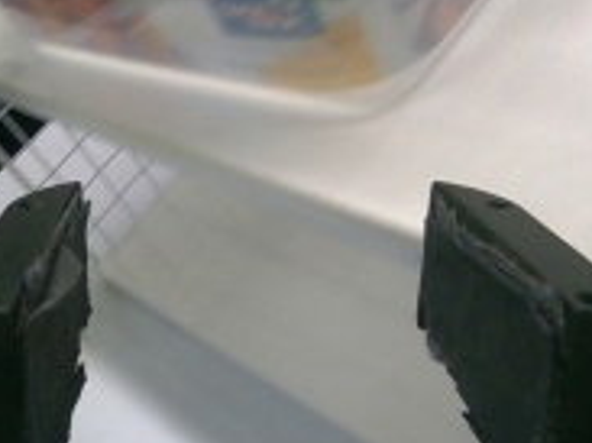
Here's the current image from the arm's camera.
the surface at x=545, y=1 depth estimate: 17.3 cm
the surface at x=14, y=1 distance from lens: 21.8 cm
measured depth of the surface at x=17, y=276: 7.3 cm
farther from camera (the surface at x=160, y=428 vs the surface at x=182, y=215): the surface at x=182, y=215
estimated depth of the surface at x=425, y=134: 15.8 cm
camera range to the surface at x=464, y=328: 9.3 cm
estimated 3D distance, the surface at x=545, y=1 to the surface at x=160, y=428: 29.7 cm
